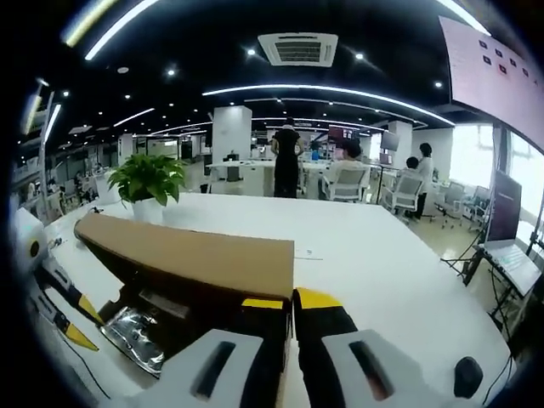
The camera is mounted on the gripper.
Is the lid located at (x=196, y=251) nearer the camera than the table located at (x=383, y=272) is? True or false?
true

How far is the spot at (x=280, y=334) from where the picture was taken? (in centimetres)
About 6 centimeters from the camera.

Depth reading at the spot at (x=237, y=109)? (in centimetres)
That's 476 centimeters.

the spot at (x=293, y=150) vs the spot at (x=262, y=165), which is further away
The farther one is the spot at (x=262, y=165).

Nearer to camera: the spot at (x=280, y=226), or the spot at (x=415, y=83)?
The spot at (x=280, y=226) sits closer.

